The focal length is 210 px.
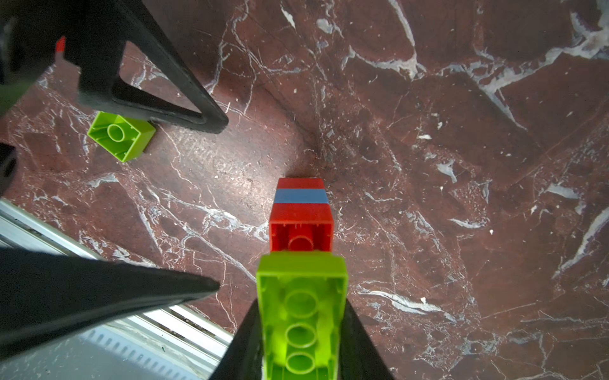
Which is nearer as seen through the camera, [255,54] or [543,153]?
[255,54]

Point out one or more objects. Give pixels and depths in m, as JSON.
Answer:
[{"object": "lime-green lego brick", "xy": [301, 305], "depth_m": 0.078}]

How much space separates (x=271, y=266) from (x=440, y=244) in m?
0.219

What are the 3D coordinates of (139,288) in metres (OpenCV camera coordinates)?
(-0.046, 0.027, 0.061)

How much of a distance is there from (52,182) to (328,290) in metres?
0.288

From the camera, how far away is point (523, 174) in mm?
197

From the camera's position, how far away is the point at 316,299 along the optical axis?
7.7 cm

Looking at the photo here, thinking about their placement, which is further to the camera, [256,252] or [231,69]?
[256,252]

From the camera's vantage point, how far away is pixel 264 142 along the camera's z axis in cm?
19.2

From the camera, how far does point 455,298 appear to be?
9.82 inches

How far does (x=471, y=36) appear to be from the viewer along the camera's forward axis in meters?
0.161

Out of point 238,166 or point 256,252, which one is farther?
point 256,252

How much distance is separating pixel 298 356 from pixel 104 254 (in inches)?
10.35

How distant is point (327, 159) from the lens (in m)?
0.196

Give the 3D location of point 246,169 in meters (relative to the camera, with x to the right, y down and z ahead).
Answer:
(-0.050, -0.015, 0.201)

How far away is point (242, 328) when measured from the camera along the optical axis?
7.5 cm

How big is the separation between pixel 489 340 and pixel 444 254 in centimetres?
15.2

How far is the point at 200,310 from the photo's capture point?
0.264 meters
